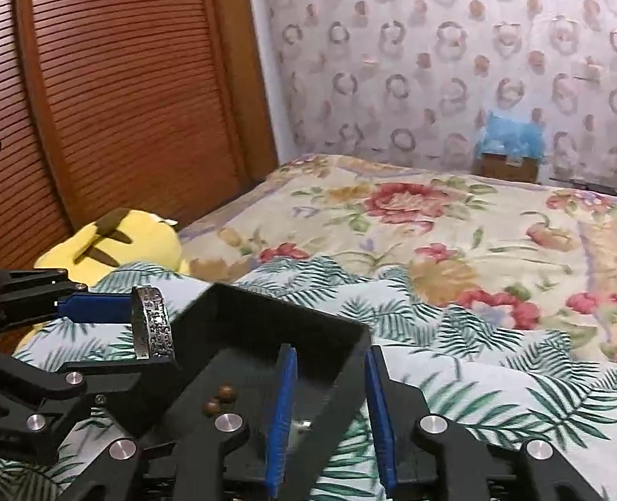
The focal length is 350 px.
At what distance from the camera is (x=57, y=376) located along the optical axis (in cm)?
10.2

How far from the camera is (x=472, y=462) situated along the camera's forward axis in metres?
0.061

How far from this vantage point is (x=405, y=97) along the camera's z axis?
1.791m

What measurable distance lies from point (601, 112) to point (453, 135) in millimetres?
874

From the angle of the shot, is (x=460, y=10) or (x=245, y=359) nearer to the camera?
(x=245, y=359)

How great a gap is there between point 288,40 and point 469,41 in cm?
108.6

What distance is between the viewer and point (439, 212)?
3.253 ft

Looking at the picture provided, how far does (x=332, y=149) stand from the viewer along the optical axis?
2208mm

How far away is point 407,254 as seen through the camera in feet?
2.694

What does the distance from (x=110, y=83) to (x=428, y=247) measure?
99.8 centimetres

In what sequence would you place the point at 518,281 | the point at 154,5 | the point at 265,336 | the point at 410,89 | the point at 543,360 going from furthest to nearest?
the point at 410,89
the point at 154,5
the point at 518,281
the point at 543,360
the point at 265,336

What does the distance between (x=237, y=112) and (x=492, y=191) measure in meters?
0.984

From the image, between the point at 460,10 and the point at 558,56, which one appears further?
the point at 460,10

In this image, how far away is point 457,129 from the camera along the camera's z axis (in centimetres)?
174.3

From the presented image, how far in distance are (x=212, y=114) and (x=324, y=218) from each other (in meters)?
0.583

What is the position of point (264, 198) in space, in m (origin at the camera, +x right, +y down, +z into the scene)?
(-0.146, -0.174, 1.164)

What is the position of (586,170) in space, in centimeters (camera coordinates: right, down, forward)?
(146.5, -45.8, 139.9)

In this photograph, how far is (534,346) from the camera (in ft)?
1.562

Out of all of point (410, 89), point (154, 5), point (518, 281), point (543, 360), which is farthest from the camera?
point (410, 89)

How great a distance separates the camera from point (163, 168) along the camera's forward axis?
105.0 centimetres

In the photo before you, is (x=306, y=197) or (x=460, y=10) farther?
(x=460, y=10)

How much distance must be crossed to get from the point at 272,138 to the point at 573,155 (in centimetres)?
184.6

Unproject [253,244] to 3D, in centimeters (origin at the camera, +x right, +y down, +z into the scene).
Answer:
(-15.0, -1.6, 95.5)
